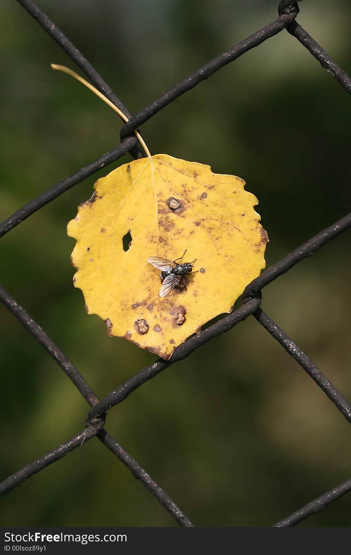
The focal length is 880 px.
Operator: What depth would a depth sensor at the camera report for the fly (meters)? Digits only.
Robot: 0.204
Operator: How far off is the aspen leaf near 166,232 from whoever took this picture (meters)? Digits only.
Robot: 0.214
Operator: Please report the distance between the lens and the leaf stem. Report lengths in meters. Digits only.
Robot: 0.212
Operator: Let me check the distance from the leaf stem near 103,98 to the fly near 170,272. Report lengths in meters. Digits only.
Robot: 0.046
